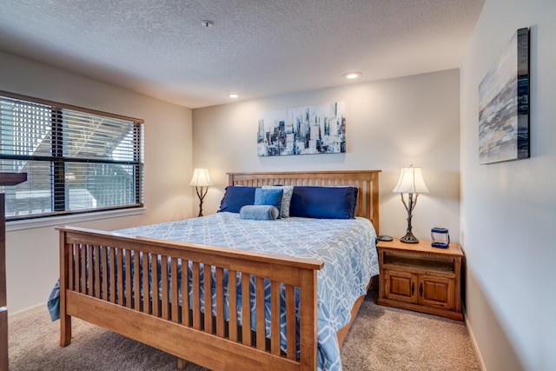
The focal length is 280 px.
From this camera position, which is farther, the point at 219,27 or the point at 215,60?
the point at 215,60

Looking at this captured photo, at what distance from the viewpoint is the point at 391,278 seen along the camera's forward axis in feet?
8.91

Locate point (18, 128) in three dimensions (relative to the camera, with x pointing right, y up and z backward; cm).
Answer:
(-235, 52, -255)

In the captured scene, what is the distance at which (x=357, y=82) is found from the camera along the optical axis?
10.8 ft

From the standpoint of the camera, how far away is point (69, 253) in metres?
2.10

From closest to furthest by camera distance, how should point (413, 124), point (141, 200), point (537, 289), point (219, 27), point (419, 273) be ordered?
point (537, 289) → point (219, 27) → point (419, 273) → point (413, 124) → point (141, 200)

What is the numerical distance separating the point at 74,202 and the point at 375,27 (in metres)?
3.32

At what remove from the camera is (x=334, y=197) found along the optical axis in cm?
303

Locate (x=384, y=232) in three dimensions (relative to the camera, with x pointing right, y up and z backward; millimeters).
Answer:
(1223, -539, -3229)

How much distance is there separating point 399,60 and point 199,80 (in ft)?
6.93

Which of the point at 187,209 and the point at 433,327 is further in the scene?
the point at 187,209

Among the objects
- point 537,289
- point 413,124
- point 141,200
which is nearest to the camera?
point 537,289

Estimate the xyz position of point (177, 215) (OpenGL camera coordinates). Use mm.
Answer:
(-1519, -460, -4254)

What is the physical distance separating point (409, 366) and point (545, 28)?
193 cm

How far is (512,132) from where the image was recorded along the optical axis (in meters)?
1.20

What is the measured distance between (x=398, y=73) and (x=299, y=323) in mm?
2777

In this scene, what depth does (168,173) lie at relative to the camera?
13.4 ft

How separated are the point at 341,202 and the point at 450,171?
117 cm

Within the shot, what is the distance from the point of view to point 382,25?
2055mm

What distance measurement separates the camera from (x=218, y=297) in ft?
4.89

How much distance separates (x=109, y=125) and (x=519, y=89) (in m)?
3.72

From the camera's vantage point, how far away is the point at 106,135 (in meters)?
3.31

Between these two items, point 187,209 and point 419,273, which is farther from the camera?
point 187,209
